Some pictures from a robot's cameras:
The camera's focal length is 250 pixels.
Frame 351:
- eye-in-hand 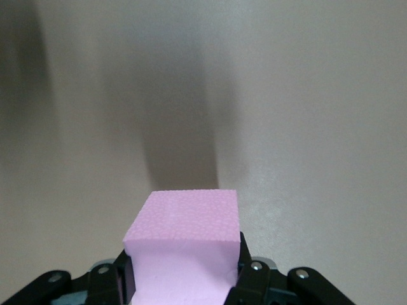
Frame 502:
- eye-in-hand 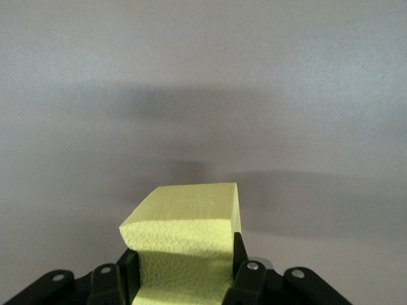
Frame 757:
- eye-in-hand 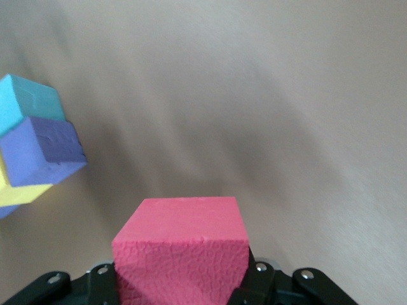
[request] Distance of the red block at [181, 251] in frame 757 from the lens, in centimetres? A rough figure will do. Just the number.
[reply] 11
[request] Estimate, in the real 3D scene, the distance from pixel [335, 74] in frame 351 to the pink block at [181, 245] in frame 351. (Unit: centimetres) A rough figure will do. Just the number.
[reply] 22
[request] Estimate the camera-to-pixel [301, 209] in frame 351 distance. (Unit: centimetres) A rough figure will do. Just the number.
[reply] 25
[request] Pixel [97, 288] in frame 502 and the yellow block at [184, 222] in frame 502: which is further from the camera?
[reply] yellow block at [184, 222] in frame 502
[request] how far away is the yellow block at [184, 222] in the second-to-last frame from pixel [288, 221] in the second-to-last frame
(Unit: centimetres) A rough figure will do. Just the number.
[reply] 16
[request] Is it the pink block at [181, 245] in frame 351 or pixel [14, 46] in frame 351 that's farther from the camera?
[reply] pixel [14, 46] in frame 351
